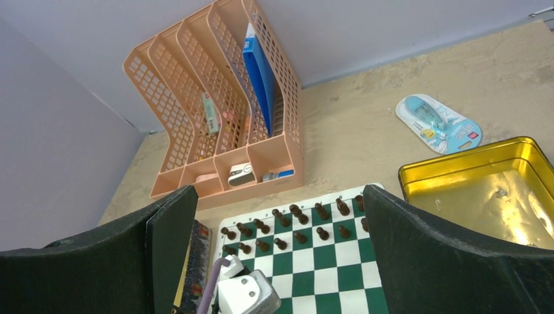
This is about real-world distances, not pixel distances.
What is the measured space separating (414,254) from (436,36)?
0.663 meters

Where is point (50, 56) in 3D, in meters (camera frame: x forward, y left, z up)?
(0.799, 0.660, 0.299)

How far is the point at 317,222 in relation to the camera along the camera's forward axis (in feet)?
1.599

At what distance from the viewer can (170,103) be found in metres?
0.741

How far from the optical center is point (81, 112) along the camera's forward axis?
0.854 meters

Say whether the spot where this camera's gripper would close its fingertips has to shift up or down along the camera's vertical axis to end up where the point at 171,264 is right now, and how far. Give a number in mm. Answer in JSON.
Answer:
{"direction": "down", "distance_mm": 27}

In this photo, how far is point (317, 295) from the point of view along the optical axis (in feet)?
1.366

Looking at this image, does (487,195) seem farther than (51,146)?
No

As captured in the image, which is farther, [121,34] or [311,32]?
[121,34]

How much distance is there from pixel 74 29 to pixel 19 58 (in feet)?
0.572

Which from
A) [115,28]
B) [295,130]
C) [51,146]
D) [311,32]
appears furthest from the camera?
[51,146]

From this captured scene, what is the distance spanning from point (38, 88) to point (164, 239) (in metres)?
0.928

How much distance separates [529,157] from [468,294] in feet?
1.374

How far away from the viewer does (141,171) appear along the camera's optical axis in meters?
0.871

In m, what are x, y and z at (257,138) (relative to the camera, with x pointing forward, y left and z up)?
(0.605, 0.052, 0.050)

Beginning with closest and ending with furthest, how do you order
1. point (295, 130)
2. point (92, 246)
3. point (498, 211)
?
point (92, 246)
point (498, 211)
point (295, 130)

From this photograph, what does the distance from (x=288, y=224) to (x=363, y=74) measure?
1.296ft

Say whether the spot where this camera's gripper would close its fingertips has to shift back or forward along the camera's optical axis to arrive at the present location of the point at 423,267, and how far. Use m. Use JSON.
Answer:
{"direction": "back", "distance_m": 0.063}

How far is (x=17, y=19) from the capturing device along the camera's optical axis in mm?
719

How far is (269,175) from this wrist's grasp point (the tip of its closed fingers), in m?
0.412

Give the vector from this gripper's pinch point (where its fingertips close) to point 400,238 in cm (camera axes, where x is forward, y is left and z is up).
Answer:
(-4.6, -4.5, -1.3)

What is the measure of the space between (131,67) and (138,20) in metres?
0.118

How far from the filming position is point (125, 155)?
95.8 centimetres

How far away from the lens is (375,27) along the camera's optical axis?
0.612 meters

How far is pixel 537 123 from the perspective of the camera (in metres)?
0.416

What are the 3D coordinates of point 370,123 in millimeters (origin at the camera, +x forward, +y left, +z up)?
(564, -174, 75)

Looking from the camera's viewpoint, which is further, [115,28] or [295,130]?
[115,28]
